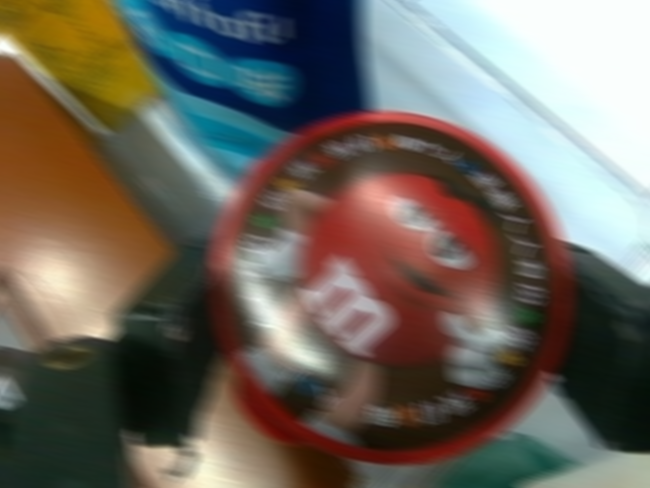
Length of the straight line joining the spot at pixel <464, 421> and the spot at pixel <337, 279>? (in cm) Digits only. 3.3
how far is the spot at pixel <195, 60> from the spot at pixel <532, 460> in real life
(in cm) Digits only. 16.7
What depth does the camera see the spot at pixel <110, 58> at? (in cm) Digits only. 18.2
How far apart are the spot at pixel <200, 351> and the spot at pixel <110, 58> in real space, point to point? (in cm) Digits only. 15.6
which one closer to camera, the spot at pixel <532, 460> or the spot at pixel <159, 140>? spot at pixel <532, 460>
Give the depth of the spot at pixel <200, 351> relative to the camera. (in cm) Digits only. 7.7
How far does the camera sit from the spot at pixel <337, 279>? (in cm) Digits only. 8.1
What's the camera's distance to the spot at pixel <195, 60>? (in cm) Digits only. 9.9
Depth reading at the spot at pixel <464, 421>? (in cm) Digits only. 7.5
